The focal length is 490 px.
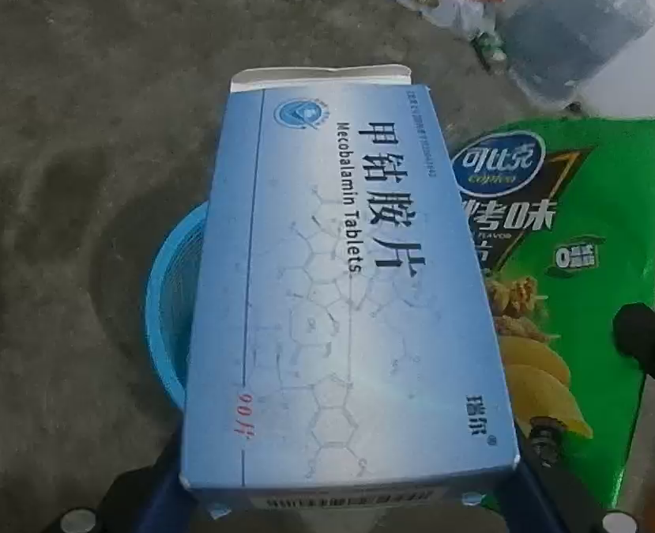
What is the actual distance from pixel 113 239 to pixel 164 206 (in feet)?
0.27

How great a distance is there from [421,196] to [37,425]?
0.53 metres

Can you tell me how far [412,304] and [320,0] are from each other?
986 millimetres

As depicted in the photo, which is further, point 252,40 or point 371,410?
point 252,40

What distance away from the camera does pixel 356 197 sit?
12.6 centimetres

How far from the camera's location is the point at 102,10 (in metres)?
0.70

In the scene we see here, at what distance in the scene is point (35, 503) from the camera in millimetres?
427

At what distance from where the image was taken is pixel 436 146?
0.448ft

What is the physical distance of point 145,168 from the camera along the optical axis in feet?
2.08

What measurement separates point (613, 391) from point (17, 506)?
22.56 inches

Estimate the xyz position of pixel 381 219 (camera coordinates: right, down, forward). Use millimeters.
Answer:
(13, -12, 121)

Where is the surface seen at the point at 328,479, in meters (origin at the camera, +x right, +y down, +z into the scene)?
(0.000, 0.040, 0.085)

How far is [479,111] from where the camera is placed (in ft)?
3.16

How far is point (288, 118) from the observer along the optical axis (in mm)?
148

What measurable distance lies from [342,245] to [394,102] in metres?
0.06

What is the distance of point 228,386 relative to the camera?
9.7 cm

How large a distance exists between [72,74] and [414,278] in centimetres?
74.0

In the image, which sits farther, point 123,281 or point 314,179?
point 123,281

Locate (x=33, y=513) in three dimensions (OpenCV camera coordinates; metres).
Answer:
(-0.336, 0.269, 0.421)

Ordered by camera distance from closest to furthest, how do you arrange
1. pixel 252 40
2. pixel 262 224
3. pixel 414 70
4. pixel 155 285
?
pixel 262 224
pixel 155 285
pixel 252 40
pixel 414 70

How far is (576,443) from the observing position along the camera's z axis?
147mm

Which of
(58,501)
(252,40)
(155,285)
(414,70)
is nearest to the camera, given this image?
(155,285)

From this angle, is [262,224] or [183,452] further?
[262,224]
